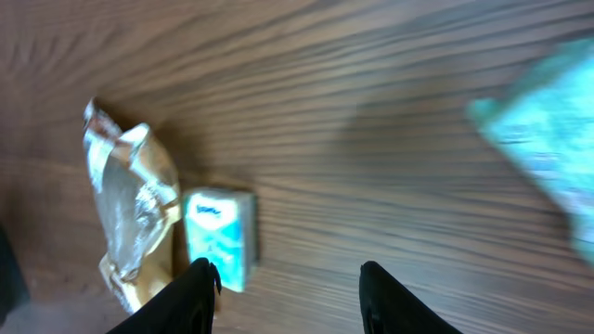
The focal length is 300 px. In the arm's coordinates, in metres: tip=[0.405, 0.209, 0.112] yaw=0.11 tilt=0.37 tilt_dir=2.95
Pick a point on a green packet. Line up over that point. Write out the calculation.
Green packet: at (535, 124)
Spot straight below the gripper: (357, 166)
Error right in the picture ≈ 0.083 m
Error up in the picture ≈ 0.038 m
Picture right, in the arm's axes = (cos(yaw), sin(yaw)) = (cos(0.11), sin(0.11)) = (0.994, 0.110)
Picture up, in the arm's axes = (-sin(yaw), cos(yaw)) = (-0.110, 0.994)
Move = error right × picture right + error up × picture up = 0.083 × (0.994, 0.110) + 0.038 × (-0.110, 0.994) = (0.078, 0.047) m
Target = tip + move = (0.405, 0.209) + (0.078, 0.047) = (0.483, 0.256) m
Length of the move = √(0.078² + 0.047²) = 0.091 m
Lined up before moving (within 0.02 m)? 0.091 ≥ 0.02, so no
